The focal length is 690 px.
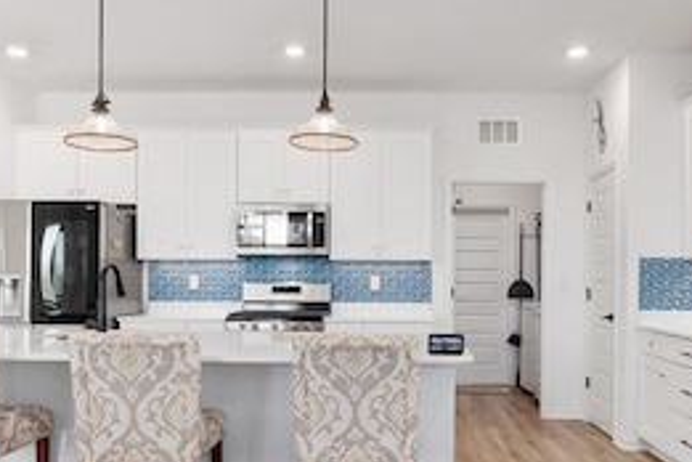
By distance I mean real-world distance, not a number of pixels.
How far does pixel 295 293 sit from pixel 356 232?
0.71 metres

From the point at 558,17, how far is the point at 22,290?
4204mm

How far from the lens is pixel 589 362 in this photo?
5.56m

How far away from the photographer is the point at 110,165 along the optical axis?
574 centimetres

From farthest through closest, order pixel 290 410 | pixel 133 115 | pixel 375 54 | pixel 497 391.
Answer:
pixel 497 391 → pixel 133 115 → pixel 375 54 → pixel 290 410

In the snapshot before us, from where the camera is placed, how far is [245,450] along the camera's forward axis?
3126mm

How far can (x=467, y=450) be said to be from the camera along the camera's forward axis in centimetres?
473

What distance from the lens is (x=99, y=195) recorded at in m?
5.76

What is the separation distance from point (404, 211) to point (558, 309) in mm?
1567

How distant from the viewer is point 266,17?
4.31 m

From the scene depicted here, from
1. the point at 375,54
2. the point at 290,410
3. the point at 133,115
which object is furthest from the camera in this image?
the point at 133,115

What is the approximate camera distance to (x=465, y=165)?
5838 millimetres

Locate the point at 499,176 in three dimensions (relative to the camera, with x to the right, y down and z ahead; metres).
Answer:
(1.32, -0.44, 5.81)

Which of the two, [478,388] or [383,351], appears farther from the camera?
[478,388]

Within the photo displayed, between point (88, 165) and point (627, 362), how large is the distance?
440cm

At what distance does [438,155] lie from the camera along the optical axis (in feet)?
19.2

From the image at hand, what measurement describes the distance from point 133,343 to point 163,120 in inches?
149

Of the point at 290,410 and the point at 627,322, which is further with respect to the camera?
the point at 627,322

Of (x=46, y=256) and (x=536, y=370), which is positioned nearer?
(x=46, y=256)

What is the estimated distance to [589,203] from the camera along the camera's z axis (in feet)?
18.7

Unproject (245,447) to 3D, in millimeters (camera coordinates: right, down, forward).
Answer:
(-447, 993, 3127)

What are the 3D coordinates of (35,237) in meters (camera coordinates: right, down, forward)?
(-2.26, 0.07, 5.31)

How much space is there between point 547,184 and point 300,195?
6.80 ft
